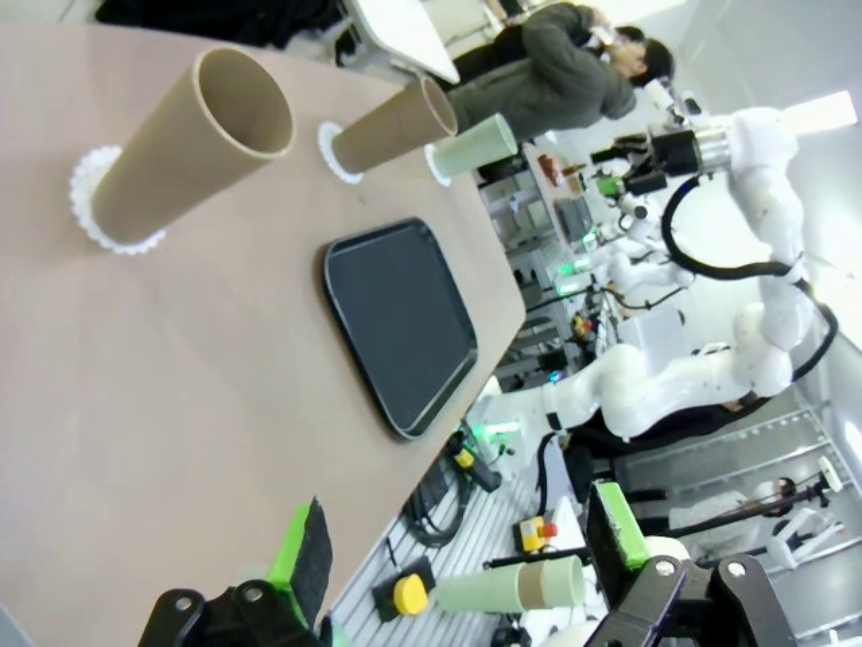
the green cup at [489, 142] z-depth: 84 cm
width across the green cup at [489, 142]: 7 cm
